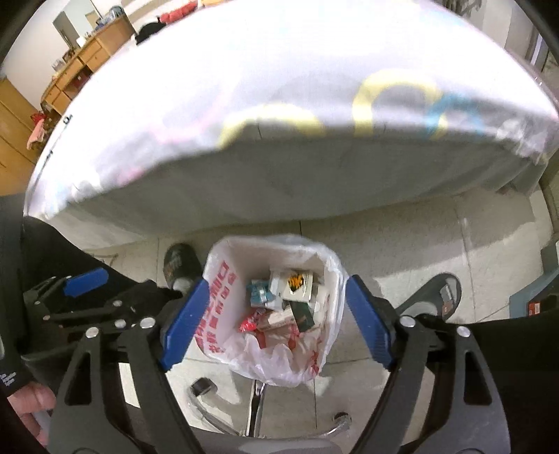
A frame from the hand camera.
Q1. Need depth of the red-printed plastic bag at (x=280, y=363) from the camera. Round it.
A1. about 30 cm

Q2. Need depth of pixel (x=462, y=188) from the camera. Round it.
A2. about 30 cm

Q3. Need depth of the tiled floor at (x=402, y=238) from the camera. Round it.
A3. about 51 cm

